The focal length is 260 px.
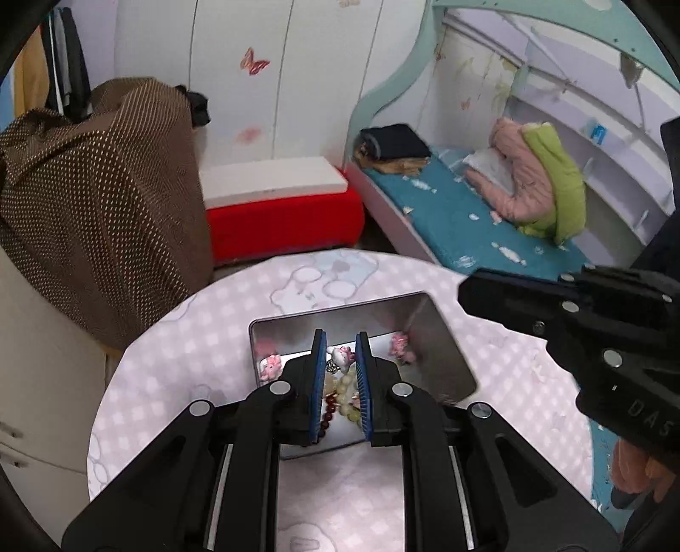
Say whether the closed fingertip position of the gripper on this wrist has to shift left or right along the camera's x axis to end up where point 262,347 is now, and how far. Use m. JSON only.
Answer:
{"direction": "left", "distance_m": 0.061}

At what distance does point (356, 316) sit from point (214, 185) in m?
0.996

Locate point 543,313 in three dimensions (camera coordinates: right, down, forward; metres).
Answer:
(0.074, 0.015, 0.073)

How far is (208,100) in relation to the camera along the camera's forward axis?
29.92 inches

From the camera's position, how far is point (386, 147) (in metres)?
1.048

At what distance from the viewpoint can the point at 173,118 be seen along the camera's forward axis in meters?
0.483

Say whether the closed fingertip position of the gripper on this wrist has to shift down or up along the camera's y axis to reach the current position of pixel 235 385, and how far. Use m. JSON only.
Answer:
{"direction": "down", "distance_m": 0.061}

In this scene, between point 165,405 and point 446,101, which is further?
point 446,101

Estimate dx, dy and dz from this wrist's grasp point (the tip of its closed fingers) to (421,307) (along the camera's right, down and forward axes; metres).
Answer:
(0.070, -0.006, 0.086)

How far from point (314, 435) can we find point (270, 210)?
0.991 m

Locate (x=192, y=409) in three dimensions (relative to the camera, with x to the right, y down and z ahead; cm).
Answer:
(-4.6, 4.2, 6.3)

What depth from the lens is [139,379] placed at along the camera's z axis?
0.172 metres

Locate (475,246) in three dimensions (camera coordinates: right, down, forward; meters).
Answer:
(0.500, -0.101, 0.873)

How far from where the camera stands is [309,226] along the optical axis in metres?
1.116

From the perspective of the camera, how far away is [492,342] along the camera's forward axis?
0.262m

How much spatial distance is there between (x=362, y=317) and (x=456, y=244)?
76.7 cm

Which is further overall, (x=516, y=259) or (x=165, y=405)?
(x=516, y=259)

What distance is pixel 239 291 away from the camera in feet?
0.852

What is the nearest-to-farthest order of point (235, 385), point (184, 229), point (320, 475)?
1. point (320, 475)
2. point (235, 385)
3. point (184, 229)

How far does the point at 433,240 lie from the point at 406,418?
85.2 cm

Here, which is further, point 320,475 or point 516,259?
point 516,259

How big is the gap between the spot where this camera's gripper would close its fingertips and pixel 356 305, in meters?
0.061

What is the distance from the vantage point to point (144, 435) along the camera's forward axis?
141 mm

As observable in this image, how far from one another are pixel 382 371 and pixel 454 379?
12.4cm

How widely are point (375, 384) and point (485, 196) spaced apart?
134.3cm

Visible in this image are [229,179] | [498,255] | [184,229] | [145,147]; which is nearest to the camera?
[145,147]

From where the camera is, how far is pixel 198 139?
0.929 metres
